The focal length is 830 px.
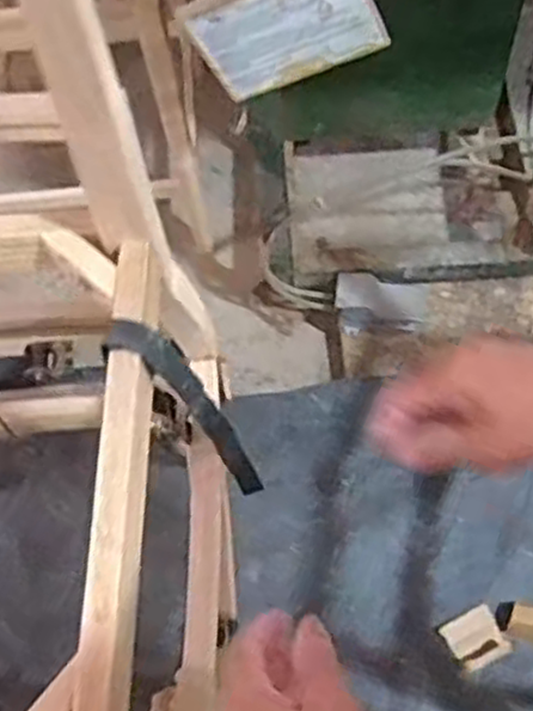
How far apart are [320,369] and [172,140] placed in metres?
0.534

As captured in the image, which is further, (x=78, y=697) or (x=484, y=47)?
(x=484, y=47)

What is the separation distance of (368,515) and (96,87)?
3.369 feet

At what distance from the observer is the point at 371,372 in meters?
1.521

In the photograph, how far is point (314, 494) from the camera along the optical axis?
4.829 ft

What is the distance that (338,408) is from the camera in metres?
1.472

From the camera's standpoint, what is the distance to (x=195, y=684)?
73.7 centimetres

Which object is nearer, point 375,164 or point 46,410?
point 46,410

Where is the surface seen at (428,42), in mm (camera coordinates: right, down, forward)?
(270, -521, 1409)

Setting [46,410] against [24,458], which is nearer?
[46,410]

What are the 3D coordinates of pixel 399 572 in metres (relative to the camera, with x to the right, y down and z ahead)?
(0.227, 0.371, 1.407)

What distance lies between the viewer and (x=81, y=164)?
648mm

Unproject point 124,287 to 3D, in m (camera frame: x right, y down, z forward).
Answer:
(-0.115, -0.055, 0.681)

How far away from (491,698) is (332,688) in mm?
991

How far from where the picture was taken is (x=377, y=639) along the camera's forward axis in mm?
1359

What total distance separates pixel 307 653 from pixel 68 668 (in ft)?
0.578

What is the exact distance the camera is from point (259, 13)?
39.55 inches

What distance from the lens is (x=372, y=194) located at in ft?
5.757

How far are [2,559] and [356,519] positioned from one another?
0.621m

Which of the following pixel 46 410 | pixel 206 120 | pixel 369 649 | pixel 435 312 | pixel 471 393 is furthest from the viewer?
pixel 206 120

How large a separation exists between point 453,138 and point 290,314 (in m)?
0.507

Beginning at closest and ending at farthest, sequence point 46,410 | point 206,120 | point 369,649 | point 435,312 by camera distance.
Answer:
point 46,410 < point 369,649 < point 435,312 < point 206,120

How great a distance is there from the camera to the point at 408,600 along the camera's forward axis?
1.386m
